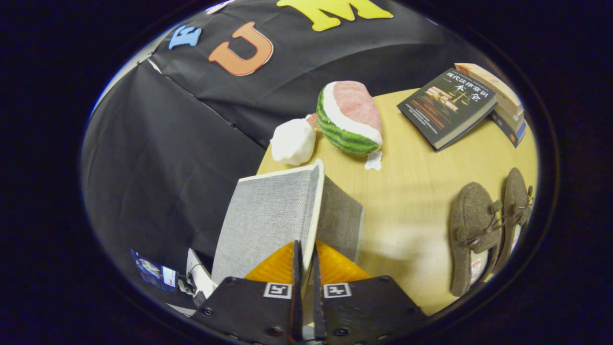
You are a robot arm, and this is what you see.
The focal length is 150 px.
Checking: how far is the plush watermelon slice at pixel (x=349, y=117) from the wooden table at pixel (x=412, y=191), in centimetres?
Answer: 21.4 centimetres
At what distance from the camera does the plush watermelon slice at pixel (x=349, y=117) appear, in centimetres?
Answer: 29.7 centimetres
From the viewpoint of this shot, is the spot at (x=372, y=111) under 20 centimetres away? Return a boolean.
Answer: false
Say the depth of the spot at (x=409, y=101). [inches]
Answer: 11.6 inches
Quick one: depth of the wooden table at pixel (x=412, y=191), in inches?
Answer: 9.9 inches
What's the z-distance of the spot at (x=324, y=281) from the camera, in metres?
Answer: 0.073 metres
